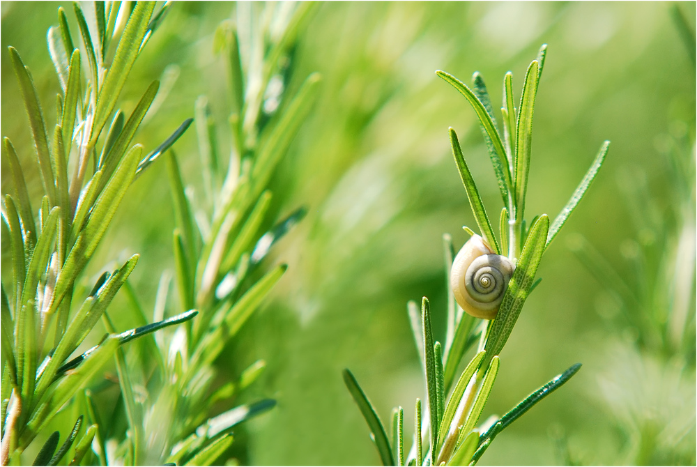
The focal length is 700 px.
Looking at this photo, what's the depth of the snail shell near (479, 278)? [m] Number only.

0.102

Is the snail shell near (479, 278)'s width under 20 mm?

Yes

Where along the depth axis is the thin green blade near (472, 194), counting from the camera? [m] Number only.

0.101

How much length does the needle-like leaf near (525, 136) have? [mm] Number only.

23

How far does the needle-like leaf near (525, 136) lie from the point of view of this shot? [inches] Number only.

4.0

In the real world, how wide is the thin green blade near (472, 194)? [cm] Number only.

0.2

